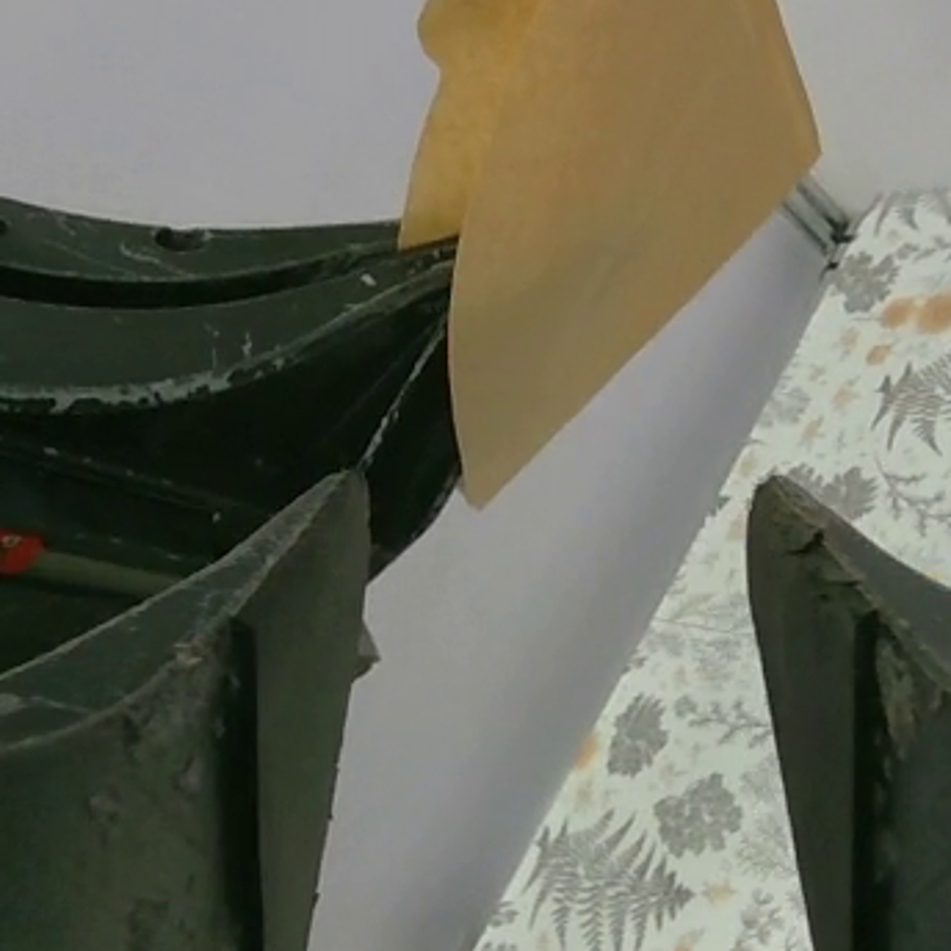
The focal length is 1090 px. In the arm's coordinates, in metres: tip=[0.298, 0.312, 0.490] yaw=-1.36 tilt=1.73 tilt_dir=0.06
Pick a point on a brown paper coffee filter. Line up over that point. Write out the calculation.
Brown paper coffee filter: at (620, 125)
Spot straight below the gripper: right of the image
Gap right in the image ≈ 0.024 m (measured parallel to the ground, though from here the point appears left of the landing spot)
Gap up in the image ≈ 0.071 m
Image right, in the arm's axes = (cos(yaw), sin(yaw)) = (cos(-1.36), sin(-1.36)) = (0.209, -0.978)
Image up, in the arm's axes = (-sin(yaw), cos(yaw)) = (0.978, 0.209)
Move = gap right × image right + gap up × image up = 0.024 × (0.209, -0.978) + 0.071 × (0.978, 0.209) = (0.074, -0.009) m
Goal = tip + move = (0.298, 0.312) + (0.074, -0.009) = (0.372, 0.303) m
Length of the move = √(0.074² + (-0.009)²) = 0.075 m
Lined up before moving (within 0.02 m)? 0.075 ≥ 0.02, so no
